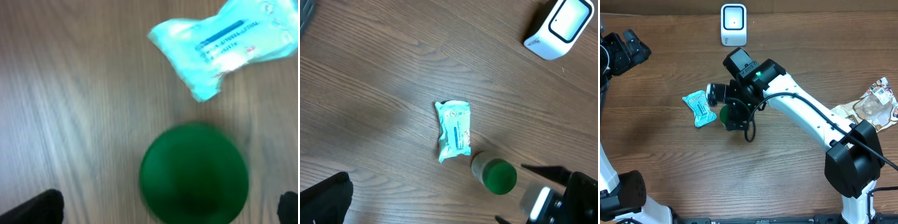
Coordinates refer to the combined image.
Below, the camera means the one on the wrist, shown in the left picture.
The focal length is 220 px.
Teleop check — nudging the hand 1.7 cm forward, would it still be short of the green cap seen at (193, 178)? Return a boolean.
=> true
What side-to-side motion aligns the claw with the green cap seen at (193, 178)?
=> 1.0 cm right
